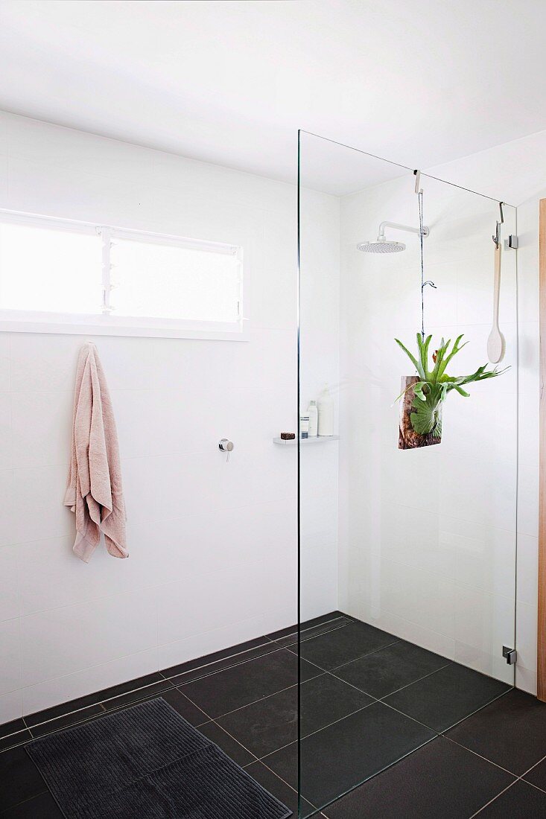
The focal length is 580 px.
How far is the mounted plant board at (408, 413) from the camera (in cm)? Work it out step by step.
Edges: (415, 376), (414, 448)
Actual size: about 25.9 cm
Size in pixels = sqrt((415 - 414)^2 + (448 - 376)^2) = 72 px
Depth = focal length * actual size / size in pixels = 580 * 25.9 / 72 = 208.6 cm
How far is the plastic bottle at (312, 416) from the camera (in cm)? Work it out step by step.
Edges: (313, 400), (313, 437)
Actual size: about 11.8 cm
Size in pixels = 437 - 400 = 37 px
Depth = focal length * actual size / size in pixels = 580 * 11.8 / 37 = 185.0 cm
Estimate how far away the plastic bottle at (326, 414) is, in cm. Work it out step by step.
Edges: (325, 385), (326, 436)
Actual size: about 17.0 cm
Size in pixels = sqrt((326 - 325)^2 + (436 - 385)^2) = 51 px
Depth = focal length * actual size / size in pixels = 580 * 17.0 / 51 = 193.3 cm
